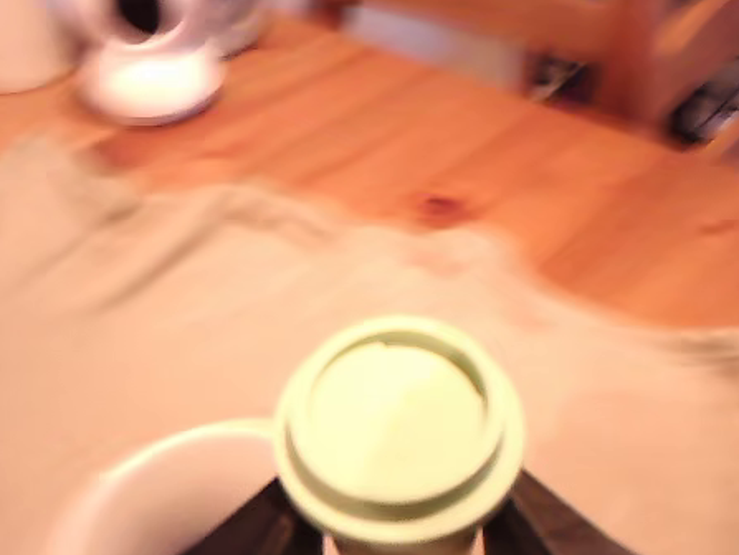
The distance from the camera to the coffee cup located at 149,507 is 0.20 meters.
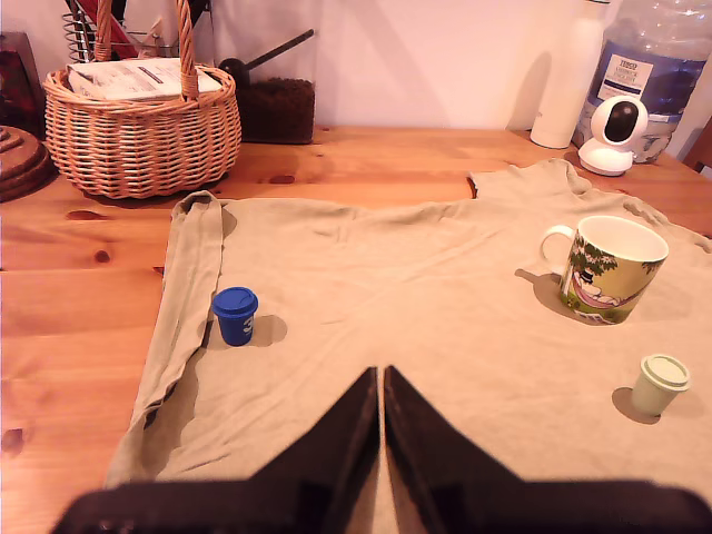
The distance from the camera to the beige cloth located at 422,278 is 0.52 meters.
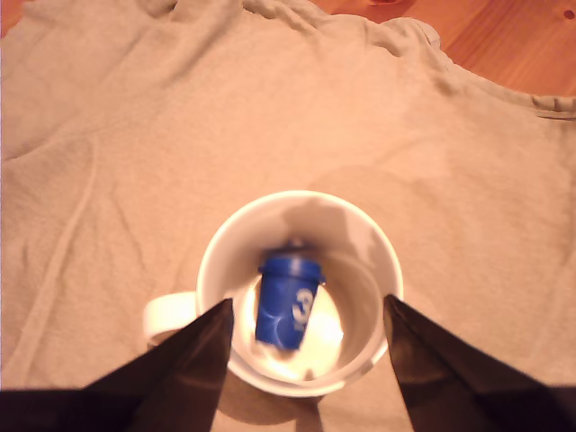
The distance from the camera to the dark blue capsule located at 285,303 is 0.18 meters.
